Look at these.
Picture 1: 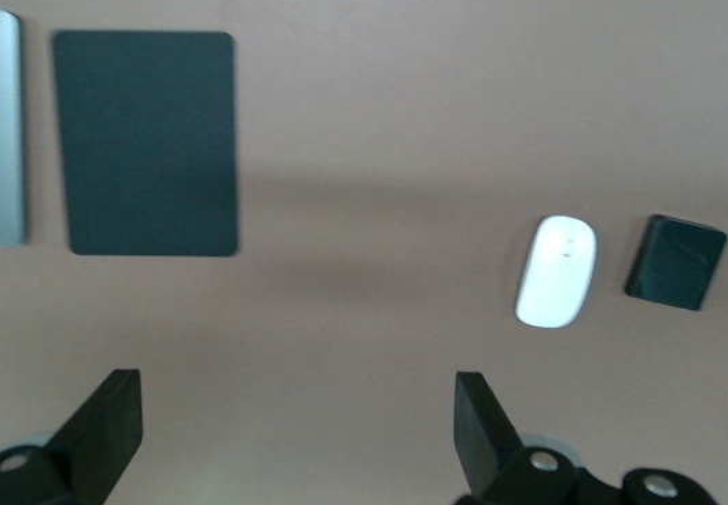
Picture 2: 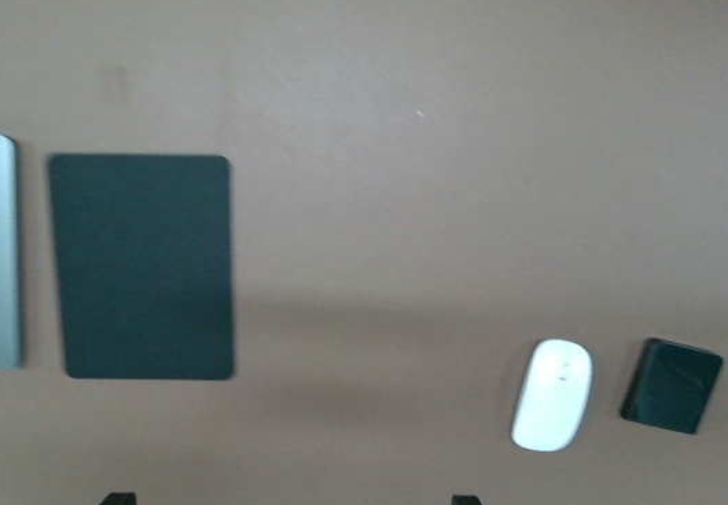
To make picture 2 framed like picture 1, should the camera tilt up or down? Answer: down
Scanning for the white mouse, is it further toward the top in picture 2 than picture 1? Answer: no
